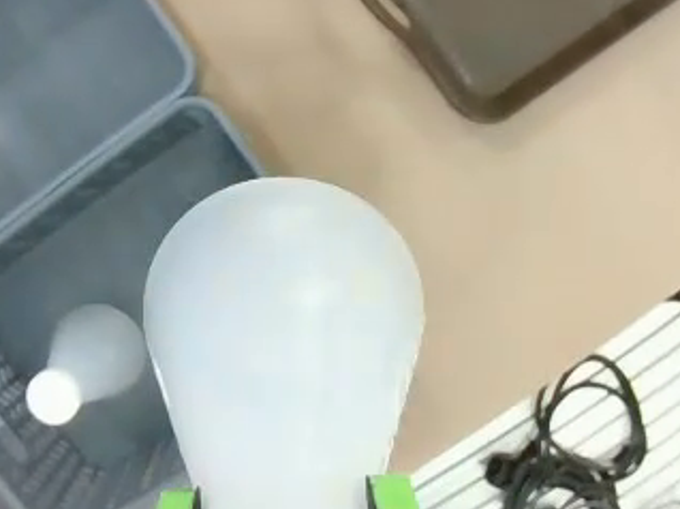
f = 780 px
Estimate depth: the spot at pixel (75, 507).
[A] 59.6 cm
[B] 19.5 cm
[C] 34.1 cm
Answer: [A]
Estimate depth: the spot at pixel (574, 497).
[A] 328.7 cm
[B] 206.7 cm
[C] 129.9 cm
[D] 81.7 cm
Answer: [D]
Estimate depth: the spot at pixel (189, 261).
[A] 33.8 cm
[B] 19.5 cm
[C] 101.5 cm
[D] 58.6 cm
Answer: [B]
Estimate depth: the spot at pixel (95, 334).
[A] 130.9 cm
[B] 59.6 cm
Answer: [B]
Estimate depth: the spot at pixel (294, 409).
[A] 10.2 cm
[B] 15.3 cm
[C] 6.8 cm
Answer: [B]
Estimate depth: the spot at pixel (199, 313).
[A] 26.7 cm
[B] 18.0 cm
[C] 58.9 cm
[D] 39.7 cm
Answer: [B]
